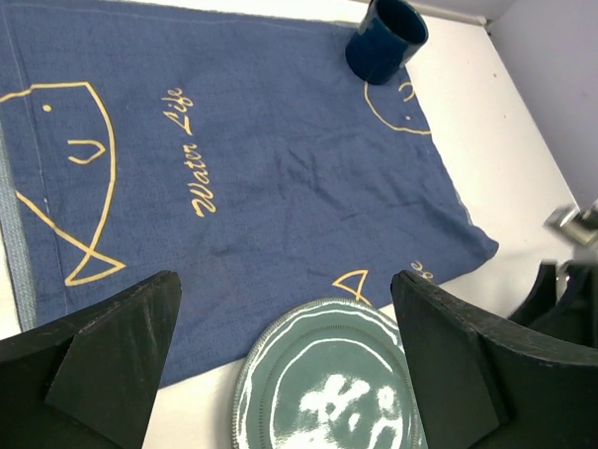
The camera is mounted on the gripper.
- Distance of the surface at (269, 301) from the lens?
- 0.375 m
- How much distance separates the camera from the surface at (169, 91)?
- 0.413 m
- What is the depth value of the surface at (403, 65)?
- 0.565 m
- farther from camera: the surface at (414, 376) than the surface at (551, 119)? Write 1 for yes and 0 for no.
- 0
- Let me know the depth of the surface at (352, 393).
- 0.375 m
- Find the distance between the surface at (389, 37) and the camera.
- 0.502 m
